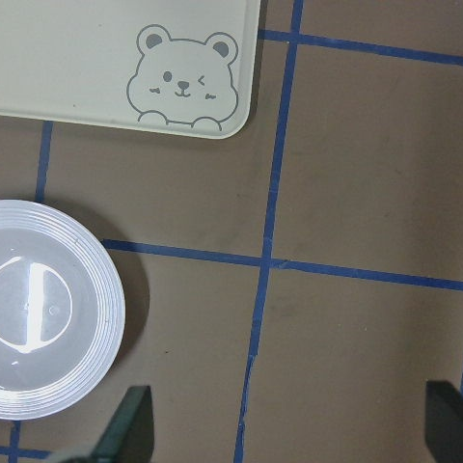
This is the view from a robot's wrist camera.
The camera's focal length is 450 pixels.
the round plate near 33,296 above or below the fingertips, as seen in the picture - Above.
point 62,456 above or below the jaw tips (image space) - Below.
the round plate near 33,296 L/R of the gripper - Left.
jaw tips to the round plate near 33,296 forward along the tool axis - 0.311 m.
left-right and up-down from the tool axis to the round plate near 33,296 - 0.246 m to the left, then 0.046 m down.
